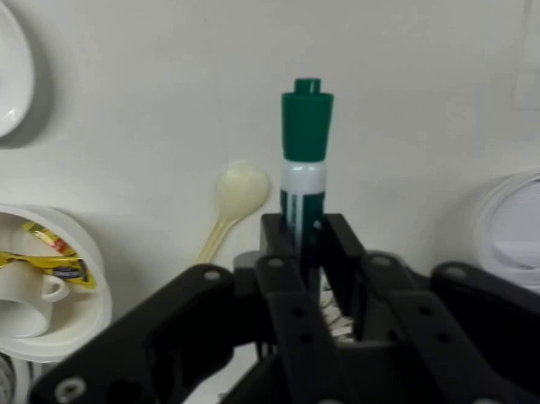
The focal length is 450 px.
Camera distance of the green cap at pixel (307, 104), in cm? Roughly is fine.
15cm
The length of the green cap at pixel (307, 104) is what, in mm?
28mm
